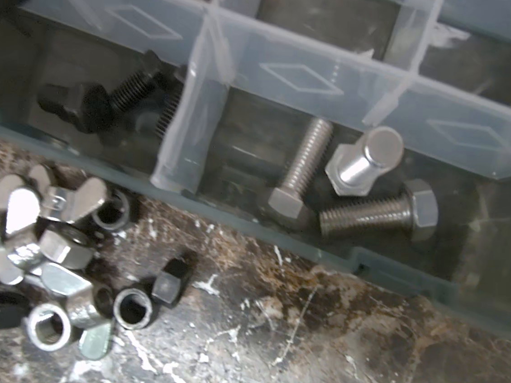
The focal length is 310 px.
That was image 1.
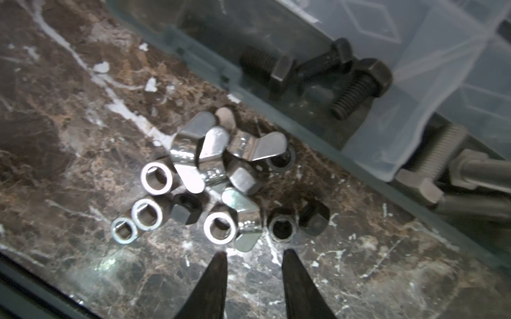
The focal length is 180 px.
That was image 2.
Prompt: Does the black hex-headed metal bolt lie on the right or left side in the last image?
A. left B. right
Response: B

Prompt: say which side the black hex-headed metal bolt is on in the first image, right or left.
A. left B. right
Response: A

